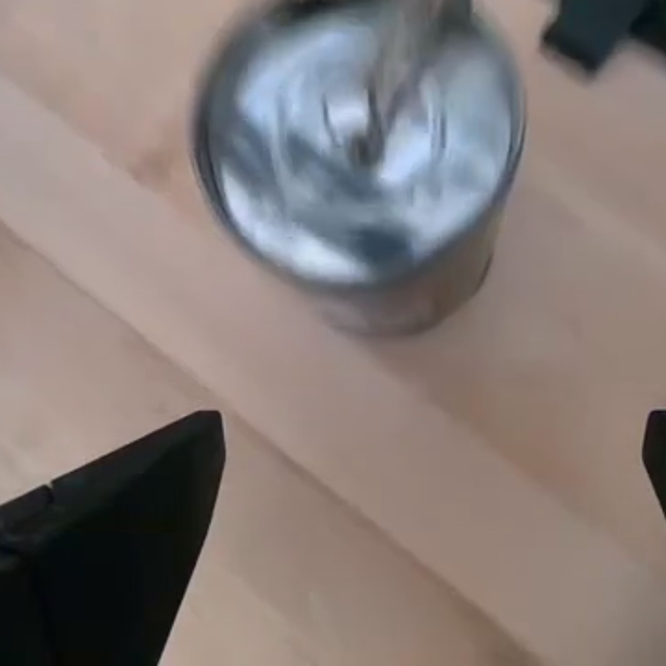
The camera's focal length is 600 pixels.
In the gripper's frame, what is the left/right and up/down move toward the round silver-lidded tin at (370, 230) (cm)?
Left: 1.4 cm; up: 3.2 cm.
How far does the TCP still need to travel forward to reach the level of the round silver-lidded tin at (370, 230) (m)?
0.040 m.
